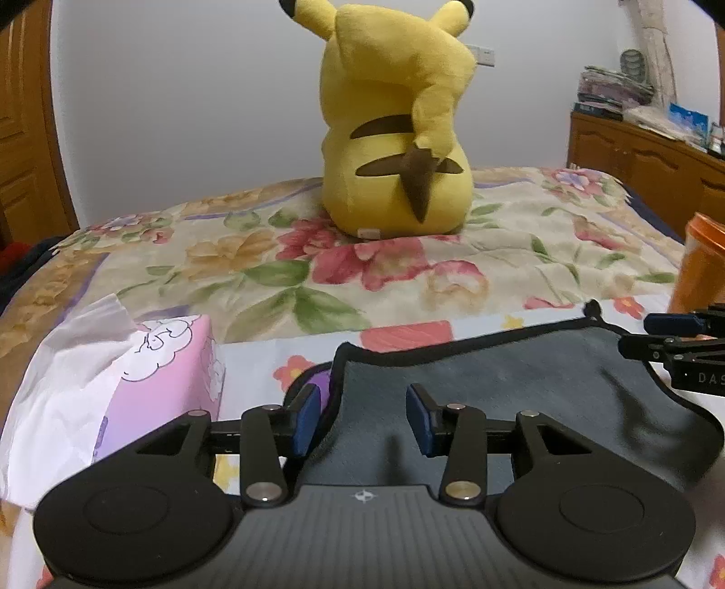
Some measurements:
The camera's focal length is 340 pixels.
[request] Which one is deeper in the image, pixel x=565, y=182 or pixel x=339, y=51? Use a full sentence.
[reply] Depth comparison of pixel x=339, y=51 and pixel x=565, y=182: the farther is pixel x=565, y=182.
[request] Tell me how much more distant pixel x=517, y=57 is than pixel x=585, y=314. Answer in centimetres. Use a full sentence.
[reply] The range offset of pixel x=517, y=57 beyond pixel x=585, y=314 is 85.5 cm.
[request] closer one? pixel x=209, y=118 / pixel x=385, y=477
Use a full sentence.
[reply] In this photo, of pixel x=209, y=118 and pixel x=385, y=477, the one closer to the camera is pixel x=385, y=477.
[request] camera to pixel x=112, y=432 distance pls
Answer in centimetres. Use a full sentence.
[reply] In this image, the depth of pixel x=112, y=432 is roughly 12.3 cm.
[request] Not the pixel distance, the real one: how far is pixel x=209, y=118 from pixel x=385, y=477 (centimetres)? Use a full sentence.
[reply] A straight line from pixel x=209, y=118 to pixel x=385, y=477 would be 148.0 cm long.
